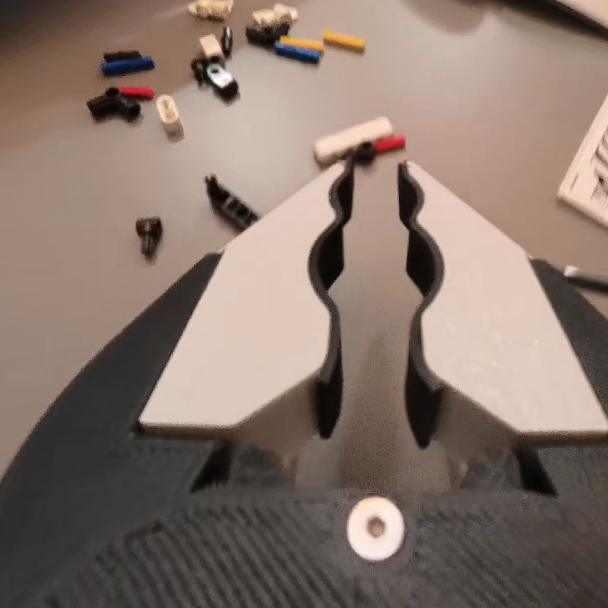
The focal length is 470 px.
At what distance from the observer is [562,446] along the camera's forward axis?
6.3 centimetres

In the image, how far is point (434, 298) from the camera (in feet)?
0.273

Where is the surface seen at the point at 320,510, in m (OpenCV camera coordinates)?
(0.003, 0.021, 0.058)

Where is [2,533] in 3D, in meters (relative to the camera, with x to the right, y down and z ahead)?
(-0.033, 0.024, 0.066)

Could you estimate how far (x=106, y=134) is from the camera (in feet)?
0.718

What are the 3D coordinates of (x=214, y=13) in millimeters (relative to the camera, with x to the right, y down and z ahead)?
(-48, -158, 234)

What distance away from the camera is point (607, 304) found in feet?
0.595

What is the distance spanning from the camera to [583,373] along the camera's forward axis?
0.225 ft

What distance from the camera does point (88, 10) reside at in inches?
9.61

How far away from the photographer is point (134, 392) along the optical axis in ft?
0.253

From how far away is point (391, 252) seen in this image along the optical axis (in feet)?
0.637

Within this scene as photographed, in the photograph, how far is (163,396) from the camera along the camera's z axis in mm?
76
